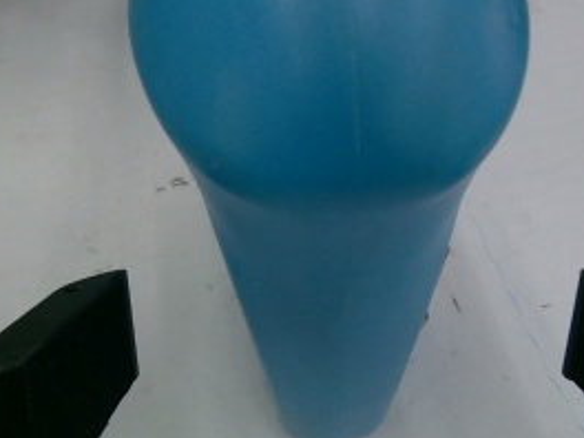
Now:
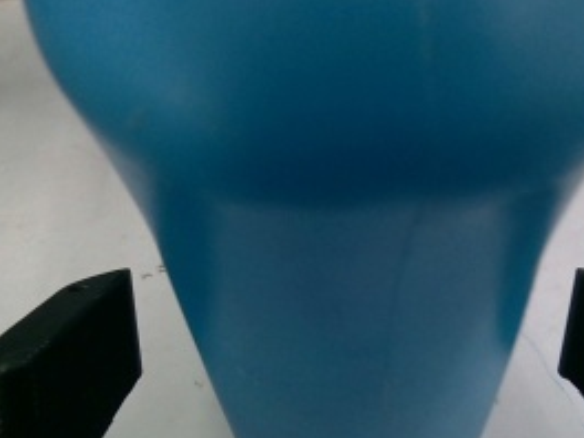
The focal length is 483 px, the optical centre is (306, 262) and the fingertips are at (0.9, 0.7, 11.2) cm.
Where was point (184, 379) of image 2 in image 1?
[198, 282]
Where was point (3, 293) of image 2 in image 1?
[31, 200]
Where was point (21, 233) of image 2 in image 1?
[41, 143]
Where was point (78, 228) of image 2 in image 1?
[95, 141]
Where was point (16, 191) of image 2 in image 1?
[33, 102]
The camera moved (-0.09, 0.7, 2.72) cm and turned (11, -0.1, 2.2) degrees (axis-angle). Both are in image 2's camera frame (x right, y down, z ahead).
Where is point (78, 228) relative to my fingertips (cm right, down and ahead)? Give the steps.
In image 1: (95, 141)
Lens distortion: small
Without the rotation = (95, 141) rotated by (-11, 0.1, -2.2) degrees = (99, 244)
Disparity in x = 99 − 78 = 21 px
Pixels from centre = 99 − 306 = -207 px
Depth = (focal length × move right − pixels from centre × move ahead) / disparity = (483 × (-0.09) − (-207) × 2.72) / 21 = (-43.47 − (-563.04)) / 21 = 519.57 / 21 = 24.7 cm
Right of the camera = (x − centre x) × depth / focal length = (78 − 306) × 24.7 / 483 = -11.7 cm
Down from the camera = (y − centre y) × depth / focal length = (228 − 262) × 24.7 / 483 = -1.7 cm
From the fingertips = (right, down, depth) − fingertips = (-11.7, -1.7, 24.7) − (0.9, 0.7, 11.2) = (-12.6, -2.4, 13.5) cm
Is that point where the fingertips would close? no
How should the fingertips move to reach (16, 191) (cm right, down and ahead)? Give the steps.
In image 1: (33, 102)
Lens distortion: small
Without the rotation = (33, 102) rotated by (-11, 0.1, -2.2) degrees = (41, 210)
Disparity in x = 41 − 16 = 25 px
Pixels from centre = 41 − 306 = -265 px
Depth = (focal length × move right − pixels from centre × move ahead) / disparity = (483 × (-0.09) − (-265) × 2.72) / 25 = (-43.47 − (-720.8)) / 25 = 677.33 / 25 = 27.1 cm
Right of the camera = (x − centre x) × depth / focal length = (16 − 306) × 27.1 / 483 = -16.3 cm
Down from the camera = (y − centre y) × depth / focal length = (191 − 262) × 27.1 / 483 = -4.0 cm
From the fingertips = (right, down, depth) − fingertips = (-16.3, -4.0, 27.1) − (0.9, 0.7, 11.2) = (-17.2, -4.7, 15.9) cm
Is that point where the fingertips would close? no
